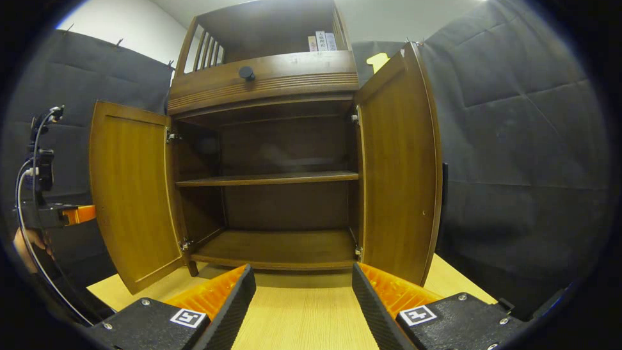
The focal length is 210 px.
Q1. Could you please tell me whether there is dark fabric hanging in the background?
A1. Yes, dark fabric is hanging in the background.

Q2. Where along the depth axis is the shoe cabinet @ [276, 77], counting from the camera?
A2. 0.361 meters

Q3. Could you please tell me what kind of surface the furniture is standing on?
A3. A light wood-grain tabletop

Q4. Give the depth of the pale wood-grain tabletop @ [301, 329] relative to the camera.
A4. 0.272 meters

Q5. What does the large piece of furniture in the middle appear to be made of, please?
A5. It appears to be made of brown wood.

